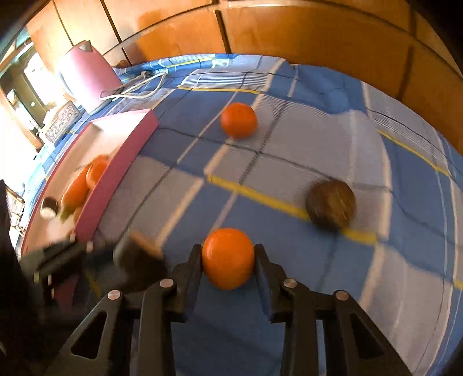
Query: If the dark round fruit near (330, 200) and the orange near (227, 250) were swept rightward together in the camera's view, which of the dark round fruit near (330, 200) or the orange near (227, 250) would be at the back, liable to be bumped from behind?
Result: The orange
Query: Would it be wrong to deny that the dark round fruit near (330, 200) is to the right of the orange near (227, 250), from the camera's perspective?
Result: Yes
